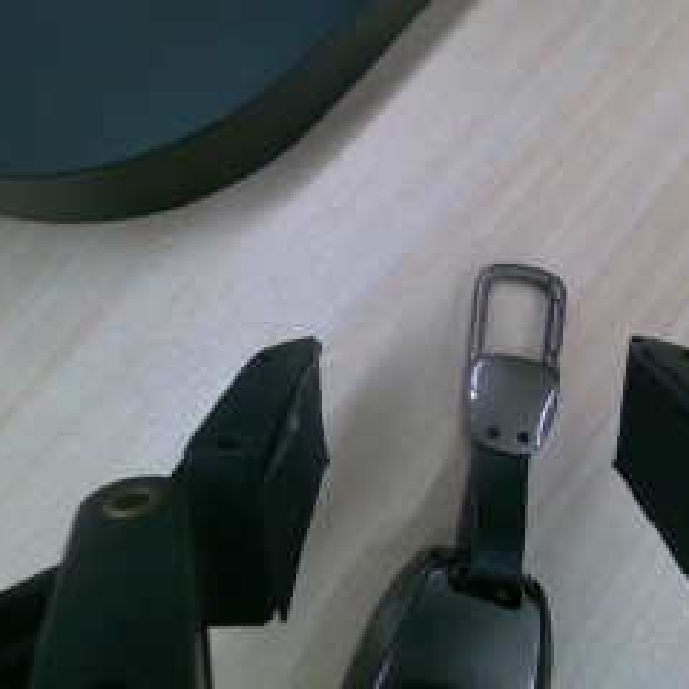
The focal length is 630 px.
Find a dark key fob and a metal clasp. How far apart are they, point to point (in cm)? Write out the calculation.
Dark key fob: pixel (457, 638), depth ≈ 12.0 cm
Metal clasp: pixel (512, 380), depth ≈ 13.8 cm
Offset across the image ≈ 5.1 cm
Depth offset = 13.8 - 12.0 = 1.8 cm
Total distance = √(offset across the image² + depth offset²) = √(5.1² + 1.8²) = 5.4 cm
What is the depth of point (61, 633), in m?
0.049
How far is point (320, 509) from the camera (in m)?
0.140
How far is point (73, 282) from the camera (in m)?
0.139
